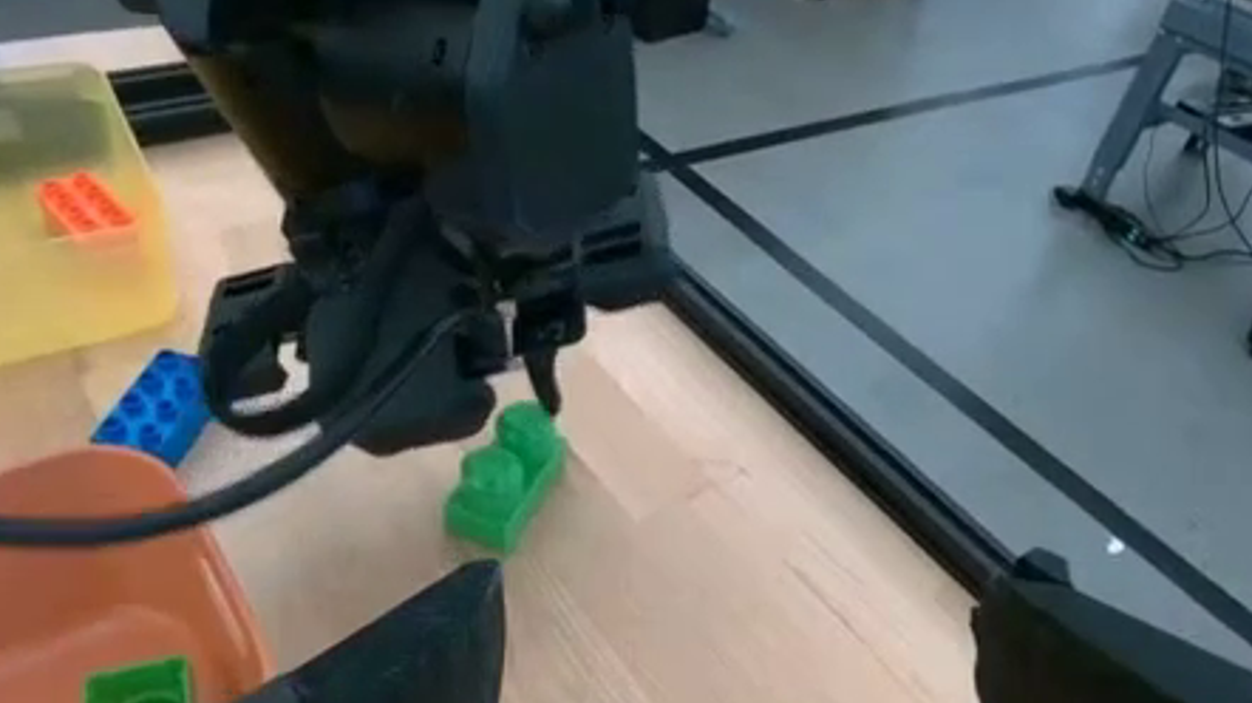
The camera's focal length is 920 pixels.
Query: Turning the picture a quarter turn clockwise, is the small green block at (511, 471) then above or below the blue studded plastic brick at (160, 418)?
Result: below
Query: If a crop box centered on the small green block at (511, 471) were slid until it was centered on the blue studded plastic brick at (160, 418), would it slide right or left?
Result: left
